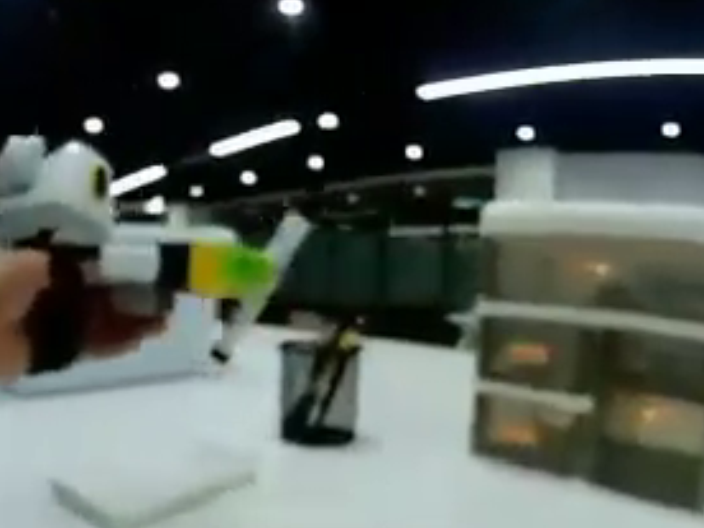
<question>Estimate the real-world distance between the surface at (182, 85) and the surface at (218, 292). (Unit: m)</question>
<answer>4.67</answer>
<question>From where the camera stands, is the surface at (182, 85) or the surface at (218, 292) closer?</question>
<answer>surface at (218, 292)</answer>
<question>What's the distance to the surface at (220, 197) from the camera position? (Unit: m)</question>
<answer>5.96</answer>
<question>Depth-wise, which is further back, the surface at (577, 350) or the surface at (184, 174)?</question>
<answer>surface at (184, 174)</answer>
